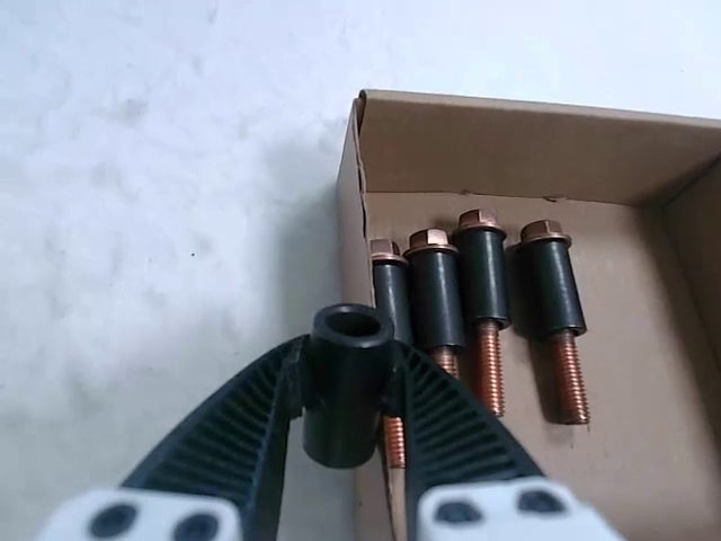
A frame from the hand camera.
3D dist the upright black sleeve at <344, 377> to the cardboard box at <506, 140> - 11.7 cm
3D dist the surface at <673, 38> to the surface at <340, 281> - 26.1 cm
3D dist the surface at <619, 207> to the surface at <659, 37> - 13.8 cm
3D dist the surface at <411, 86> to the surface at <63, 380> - 18.8 cm
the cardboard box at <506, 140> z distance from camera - 19.0 cm
